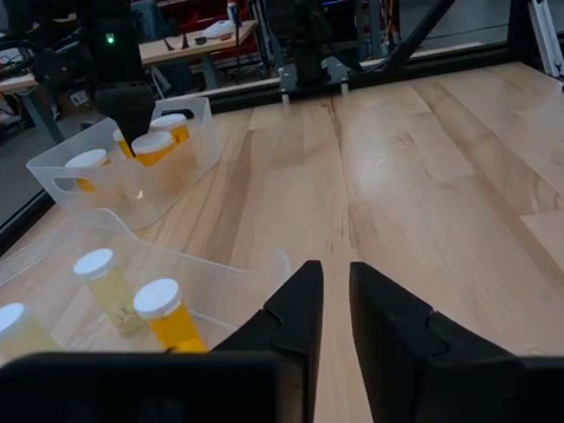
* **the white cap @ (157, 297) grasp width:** 1.0 inches
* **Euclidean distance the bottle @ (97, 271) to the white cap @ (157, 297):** 2.7 inches
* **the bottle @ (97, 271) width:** 0.9 inches
